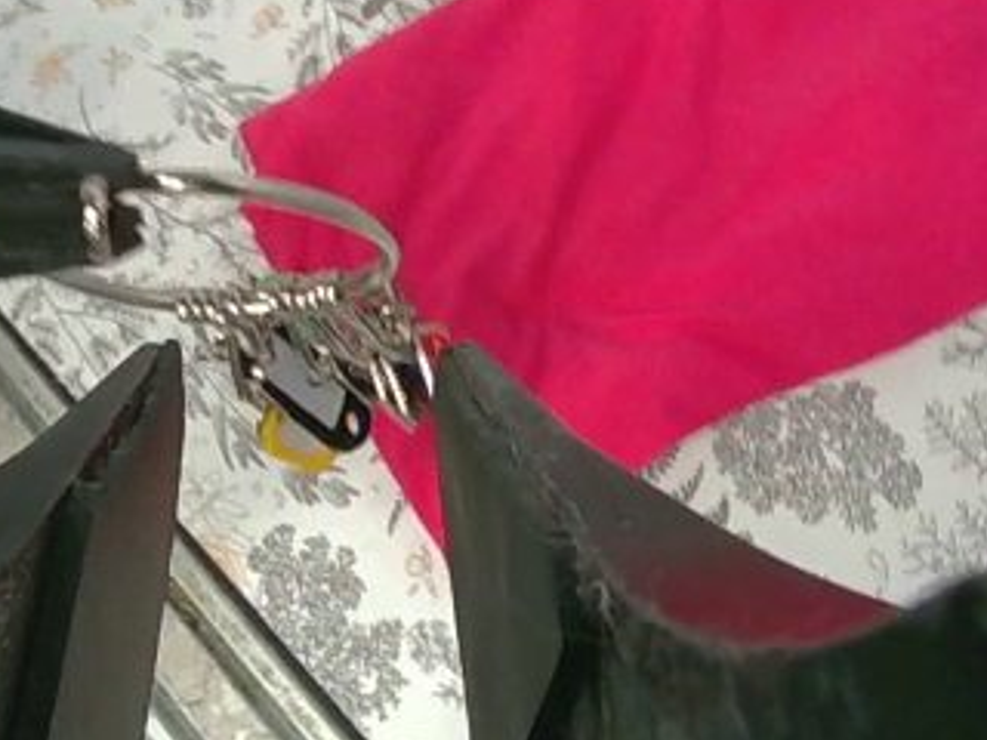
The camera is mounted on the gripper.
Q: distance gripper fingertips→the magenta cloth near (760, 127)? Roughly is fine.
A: Approximately 0.35 meters.
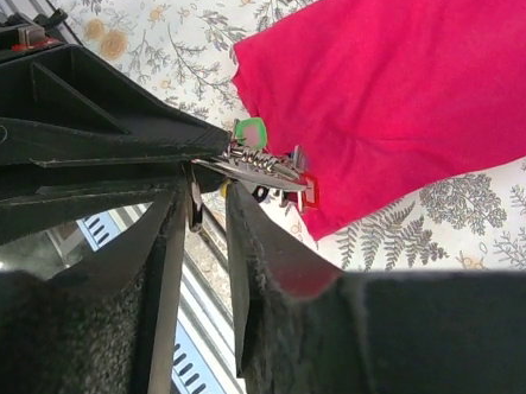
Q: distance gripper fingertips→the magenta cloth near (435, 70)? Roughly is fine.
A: Approximately 0.35 meters.
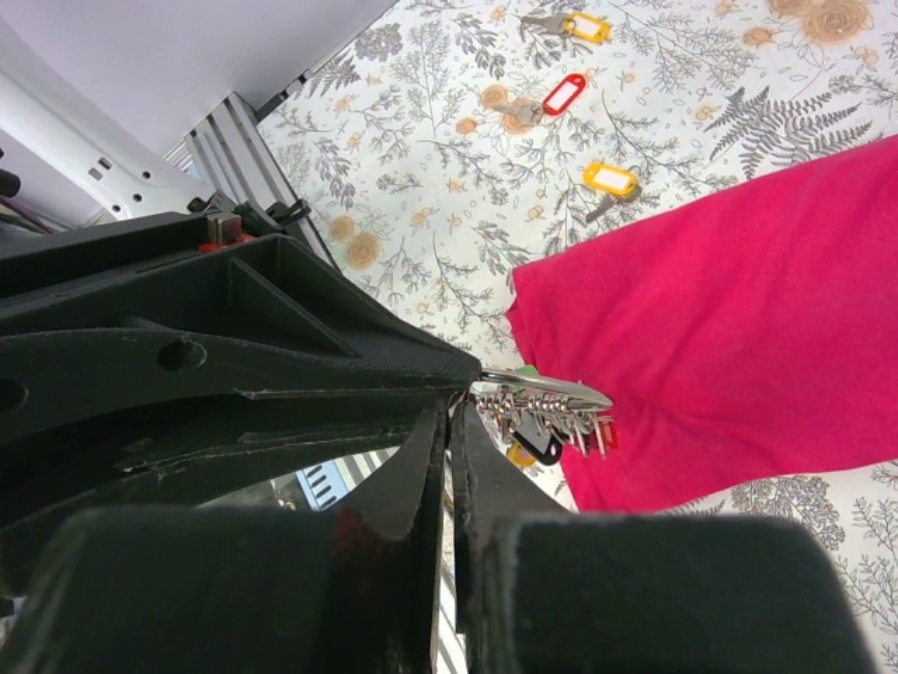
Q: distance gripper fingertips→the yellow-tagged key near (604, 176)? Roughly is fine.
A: Approximately 0.39 meters.
